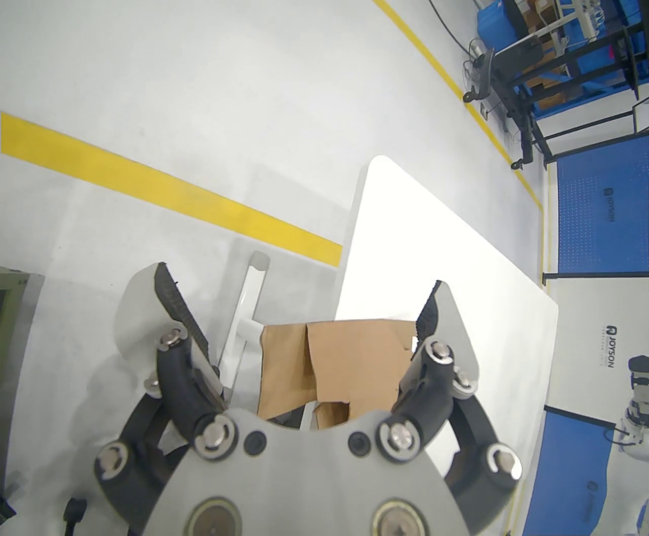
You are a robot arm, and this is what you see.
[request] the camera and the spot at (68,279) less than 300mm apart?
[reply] No.
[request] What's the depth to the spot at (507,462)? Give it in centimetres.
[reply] 6.2cm.
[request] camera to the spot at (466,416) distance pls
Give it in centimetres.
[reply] 7.5cm.
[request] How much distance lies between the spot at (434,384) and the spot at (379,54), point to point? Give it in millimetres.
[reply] 1691mm.
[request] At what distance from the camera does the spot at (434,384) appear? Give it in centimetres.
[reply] 7.3cm.
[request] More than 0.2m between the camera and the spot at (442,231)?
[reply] Yes.
